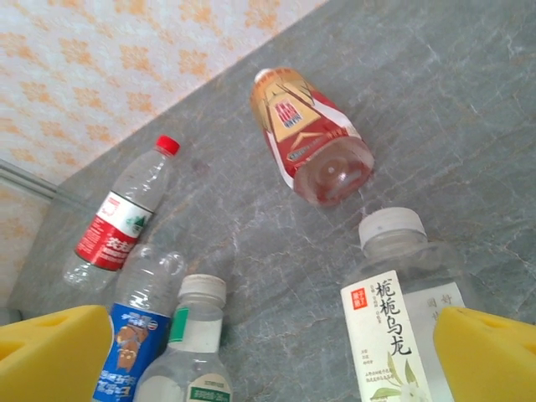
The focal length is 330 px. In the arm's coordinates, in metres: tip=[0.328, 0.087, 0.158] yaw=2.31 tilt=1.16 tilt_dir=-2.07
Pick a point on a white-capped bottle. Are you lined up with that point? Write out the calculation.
White-capped bottle: pixel (410, 276)
Going straight down, the gripper lands at: (390, 361)
Error right in the image ~ 0.009 m
Error up in the image ~ 0.056 m
Image right, in the arm's axes = (cos(yaw), sin(yaw)) = (cos(2.31), sin(2.31)) = (-0.674, 0.739)
Image up, in the arm's axes = (-sin(yaw), cos(yaw)) = (-0.739, -0.674)
Move = error right * image right + error up * image up = 0.009 * (-0.674, 0.739) + 0.056 * (-0.739, -0.674) = (-0.047, -0.031) m
Target = tip + move = (0.328, 0.087) + (-0.047, -0.031) = (0.281, 0.056) m
Length of the move = sqrt((-0.047)**2 + (-0.031)**2) = 0.056 m
Lined up (within 0.02 m)? 0.056 >= 0.02, so no
